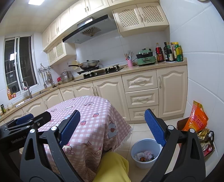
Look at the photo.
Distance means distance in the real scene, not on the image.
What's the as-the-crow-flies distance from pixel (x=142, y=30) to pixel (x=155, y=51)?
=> 16.6 in
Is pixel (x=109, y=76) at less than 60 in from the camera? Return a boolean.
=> True
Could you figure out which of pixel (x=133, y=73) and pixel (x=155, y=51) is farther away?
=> Pixel (x=155, y=51)
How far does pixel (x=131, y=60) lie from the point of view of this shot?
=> 51.7 in
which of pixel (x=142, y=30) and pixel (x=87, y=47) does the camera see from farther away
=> Pixel (x=87, y=47)
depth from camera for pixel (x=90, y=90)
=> 47.1 in
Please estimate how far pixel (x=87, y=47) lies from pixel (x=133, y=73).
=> 47.1 in
